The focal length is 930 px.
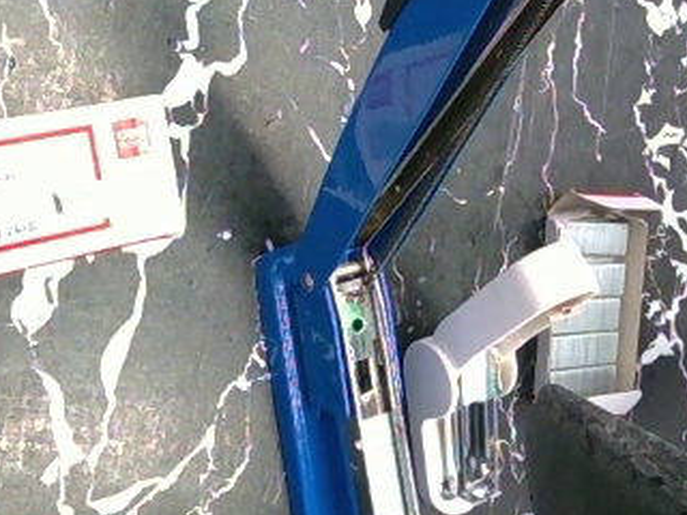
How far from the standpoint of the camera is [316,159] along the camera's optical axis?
0.286m

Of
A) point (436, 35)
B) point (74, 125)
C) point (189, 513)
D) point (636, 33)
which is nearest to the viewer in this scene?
point (436, 35)

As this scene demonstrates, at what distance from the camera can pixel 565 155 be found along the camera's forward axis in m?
0.343

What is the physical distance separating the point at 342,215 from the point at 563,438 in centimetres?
12.0

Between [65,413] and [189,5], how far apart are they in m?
0.118

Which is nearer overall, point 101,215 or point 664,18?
point 101,215

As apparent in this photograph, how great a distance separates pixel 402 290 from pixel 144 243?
0.300ft

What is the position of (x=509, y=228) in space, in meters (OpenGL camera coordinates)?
(0.057, 0.010, -0.331)

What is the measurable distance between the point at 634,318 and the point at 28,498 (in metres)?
0.234

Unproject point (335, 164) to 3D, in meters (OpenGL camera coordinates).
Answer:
(-0.002, 0.023, -0.237)

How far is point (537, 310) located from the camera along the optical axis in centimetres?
25.3

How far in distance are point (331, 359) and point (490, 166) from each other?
0.327 feet

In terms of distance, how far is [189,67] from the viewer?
0.260 meters

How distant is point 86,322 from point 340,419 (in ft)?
0.255

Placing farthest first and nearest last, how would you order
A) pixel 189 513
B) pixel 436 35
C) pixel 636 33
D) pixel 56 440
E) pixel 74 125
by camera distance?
pixel 636 33 → pixel 189 513 → pixel 56 440 → pixel 74 125 → pixel 436 35

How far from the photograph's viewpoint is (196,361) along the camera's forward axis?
269 mm

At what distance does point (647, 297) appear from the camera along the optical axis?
1.226 ft

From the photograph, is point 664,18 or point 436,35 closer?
point 436,35

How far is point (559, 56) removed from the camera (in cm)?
33.6

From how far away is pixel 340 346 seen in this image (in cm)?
26.3

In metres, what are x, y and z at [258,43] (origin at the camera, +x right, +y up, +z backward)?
(-0.025, 0.062, -0.271)

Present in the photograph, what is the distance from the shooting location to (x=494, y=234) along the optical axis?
0.327 metres

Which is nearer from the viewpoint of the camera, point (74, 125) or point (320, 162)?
point (74, 125)
